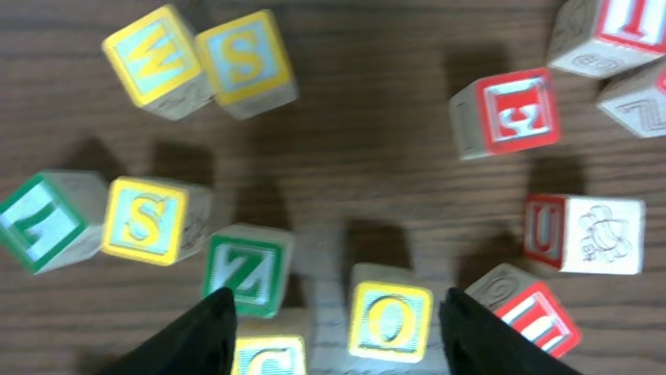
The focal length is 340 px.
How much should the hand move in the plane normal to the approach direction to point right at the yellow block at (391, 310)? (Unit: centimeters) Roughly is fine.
2cm to the right; 3cm down.
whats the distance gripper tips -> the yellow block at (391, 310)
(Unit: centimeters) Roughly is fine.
5cm.
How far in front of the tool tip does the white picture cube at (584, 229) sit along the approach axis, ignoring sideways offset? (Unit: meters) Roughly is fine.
0.04m.
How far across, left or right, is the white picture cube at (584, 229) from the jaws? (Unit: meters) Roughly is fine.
0.10m to the right.
